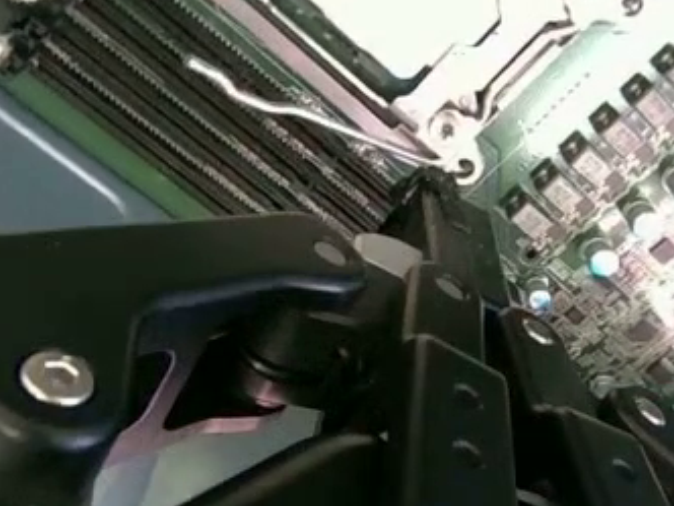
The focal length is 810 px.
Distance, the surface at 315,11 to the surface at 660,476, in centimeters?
13.0 cm

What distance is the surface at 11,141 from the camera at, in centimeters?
20.4 cm

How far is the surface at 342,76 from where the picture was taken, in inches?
7.7 in

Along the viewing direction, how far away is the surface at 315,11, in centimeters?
19.0 cm

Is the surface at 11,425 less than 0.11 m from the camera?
Yes

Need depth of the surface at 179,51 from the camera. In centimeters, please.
19.9 cm

